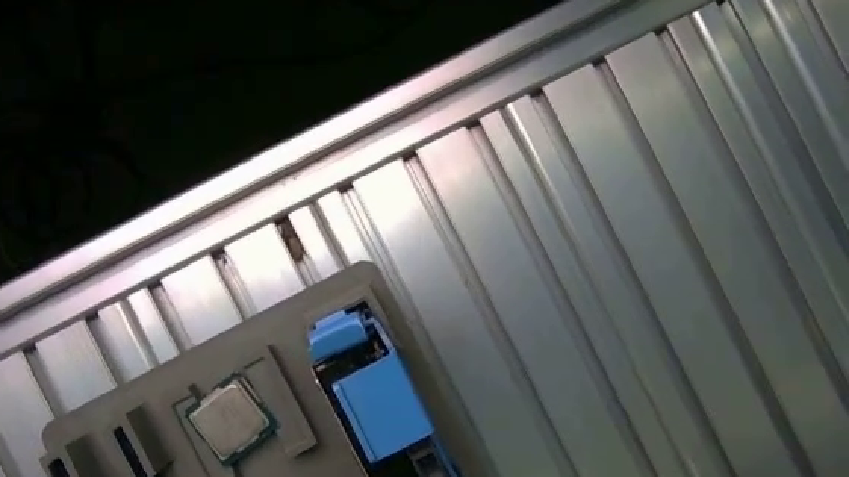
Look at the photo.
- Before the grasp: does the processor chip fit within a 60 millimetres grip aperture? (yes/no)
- yes
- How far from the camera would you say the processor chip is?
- roughly 311 millimetres
